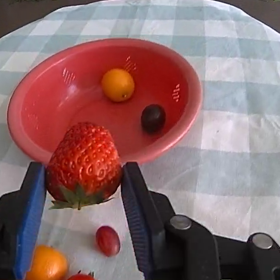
**If you stretched a string from the red bowl @ x=104, y=98 straight to pixel x=173, y=154, how long would it be?**
Approximately 0.120 m.

**Where along the depth axis is the red bowl @ x=104, y=98, counting from the camera?**
Depth: 0.345 m.

**Compare the depth of pixel x=232, y=76 and the large strawberry @ x=85, y=164. Which is farther?**
It would be pixel x=232, y=76.

